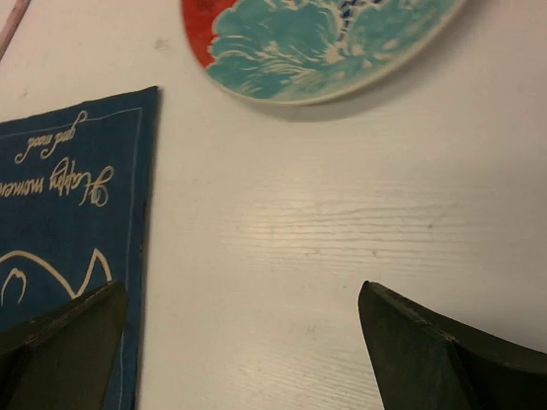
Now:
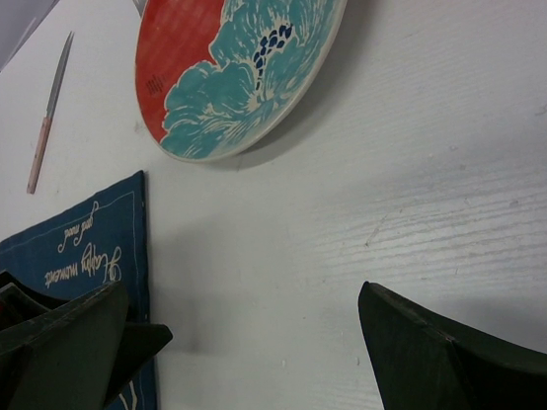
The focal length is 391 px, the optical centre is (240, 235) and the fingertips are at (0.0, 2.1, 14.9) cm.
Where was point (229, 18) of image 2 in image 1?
out of view
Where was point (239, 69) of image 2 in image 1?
[318, 13]
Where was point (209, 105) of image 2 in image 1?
[272, 43]
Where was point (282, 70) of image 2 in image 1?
[376, 28]
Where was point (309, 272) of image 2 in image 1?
[358, 242]
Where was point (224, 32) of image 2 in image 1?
out of view
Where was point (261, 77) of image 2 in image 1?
[346, 29]
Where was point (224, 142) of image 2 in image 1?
[293, 88]
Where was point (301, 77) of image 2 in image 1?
[408, 41]
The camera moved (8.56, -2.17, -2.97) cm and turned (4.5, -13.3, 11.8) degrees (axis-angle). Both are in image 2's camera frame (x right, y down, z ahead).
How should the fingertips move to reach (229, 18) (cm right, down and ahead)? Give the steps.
In image 1: out of view, so can't triangulate
Depth by eye ≈ 30.1 cm
Right of the camera ≈ -0.8 cm
Down from the camera ≈ -16.9 cm
From the fingertips = (right, down, depth) - fingertips = (-0.8, -16.9, 30.1) - (0.0, 2.1, 14.9) = (-0.8, -19.0, 15.2) cm
Between the fingers? no
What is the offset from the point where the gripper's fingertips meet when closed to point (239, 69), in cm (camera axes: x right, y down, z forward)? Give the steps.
In image 1: (318, 13)
Lens distortion: small
Without the rotation = (318, 13) rotated by (-4.5, 13.3, -11.8) degrees = (366, 19)
Parallax in x = 366 - 239 = 127 px
Pixels from centre = 366 - 240 = 126 px
Depth = (focal length * move right - pixels from centre * move ahead) / parallax = (391 * 8.56 - 126 * (-2.97)) / 127 = (3346.96 - (-374.22)) / 127 = 3721.18 / 127 = 29.3 cm
Right of the camera = (x - centre x) * depth / focal length = (239 - 240) * 29.3 / 391 = -0.1 cm
Down from the camera = (y - centre y) * depth / focal length = (69 - 235) * 29.3 / 391 = -12.4 cm
From the fingertips = (right, down, depth) - fingertips = (-0.1, -12.4, 29.3) - (0.0, 2.1, 14.9) = (-0.1, -14.5, 14.4) cm
Between the fingers? no
